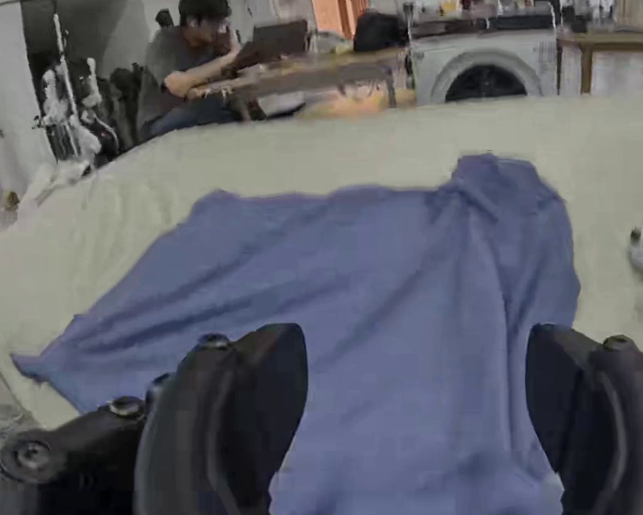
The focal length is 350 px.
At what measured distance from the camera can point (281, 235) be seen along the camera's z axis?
51.5cm

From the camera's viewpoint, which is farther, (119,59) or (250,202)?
(119,59)

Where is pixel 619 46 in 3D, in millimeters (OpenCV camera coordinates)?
(1078, -741, 797)

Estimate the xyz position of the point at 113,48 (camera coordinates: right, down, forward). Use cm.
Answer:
(-353.1, -290.6, 442.3)

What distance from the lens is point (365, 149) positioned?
0.776 metres

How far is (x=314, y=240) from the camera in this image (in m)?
0.483

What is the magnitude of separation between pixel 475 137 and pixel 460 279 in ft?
1.600

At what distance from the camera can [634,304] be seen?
24.9 centimetres

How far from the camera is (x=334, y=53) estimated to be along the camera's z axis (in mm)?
1358

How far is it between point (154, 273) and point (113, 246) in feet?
0.676

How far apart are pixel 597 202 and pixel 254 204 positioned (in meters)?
0.557

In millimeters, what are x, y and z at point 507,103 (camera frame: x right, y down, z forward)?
(546, -450, 872)

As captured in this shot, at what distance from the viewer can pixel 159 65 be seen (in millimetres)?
1437

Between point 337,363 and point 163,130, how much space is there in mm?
1700

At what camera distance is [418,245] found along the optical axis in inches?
16.33

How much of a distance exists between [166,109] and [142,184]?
0.926m

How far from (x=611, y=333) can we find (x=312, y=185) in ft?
1.794

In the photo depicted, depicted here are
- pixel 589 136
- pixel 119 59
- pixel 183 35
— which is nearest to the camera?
pixel 589 136

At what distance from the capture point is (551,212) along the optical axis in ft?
1.228

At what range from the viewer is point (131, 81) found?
4123 mm

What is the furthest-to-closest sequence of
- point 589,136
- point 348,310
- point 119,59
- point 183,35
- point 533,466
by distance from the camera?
point 119,59, point 183,35, point 589,136, point 348,310, point 533,466

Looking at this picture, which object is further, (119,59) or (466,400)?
(119,59)

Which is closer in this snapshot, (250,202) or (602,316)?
(602,316)
